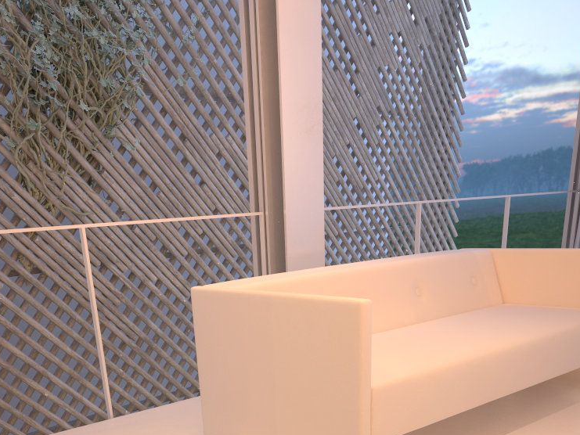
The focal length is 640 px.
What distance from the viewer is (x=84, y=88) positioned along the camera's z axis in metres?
3.26

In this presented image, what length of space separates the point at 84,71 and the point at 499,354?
2.55m

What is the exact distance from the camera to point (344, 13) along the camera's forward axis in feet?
15.5

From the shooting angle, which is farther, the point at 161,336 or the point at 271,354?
the point at 161,336

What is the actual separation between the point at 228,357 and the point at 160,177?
7.76ft

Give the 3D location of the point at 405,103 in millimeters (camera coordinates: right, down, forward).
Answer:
(802, -720, 5254)

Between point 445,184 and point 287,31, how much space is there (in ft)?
13.3

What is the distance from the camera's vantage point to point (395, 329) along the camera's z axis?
1577 millimetres

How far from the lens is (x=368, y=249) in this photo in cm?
503

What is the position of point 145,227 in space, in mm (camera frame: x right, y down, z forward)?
(-735, 43, 3489)

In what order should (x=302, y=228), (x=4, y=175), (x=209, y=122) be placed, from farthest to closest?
(x=209, y=122), (x=4, y=175), (x=302, y=228)

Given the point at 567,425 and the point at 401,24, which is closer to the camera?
the point at 567,425

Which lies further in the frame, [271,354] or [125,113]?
[125,113]

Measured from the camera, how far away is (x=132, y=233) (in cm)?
343

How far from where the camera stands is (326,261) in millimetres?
4578

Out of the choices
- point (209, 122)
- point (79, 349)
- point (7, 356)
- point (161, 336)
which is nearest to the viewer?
point (161, 336)

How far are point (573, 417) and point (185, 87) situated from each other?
276 cm

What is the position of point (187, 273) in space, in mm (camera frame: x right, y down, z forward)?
(-797, 405, 5256)

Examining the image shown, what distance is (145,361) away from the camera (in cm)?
349

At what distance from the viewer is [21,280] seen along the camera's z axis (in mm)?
3021

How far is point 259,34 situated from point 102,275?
1.68 meters

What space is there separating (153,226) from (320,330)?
2.52 m

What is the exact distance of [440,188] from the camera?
582cm
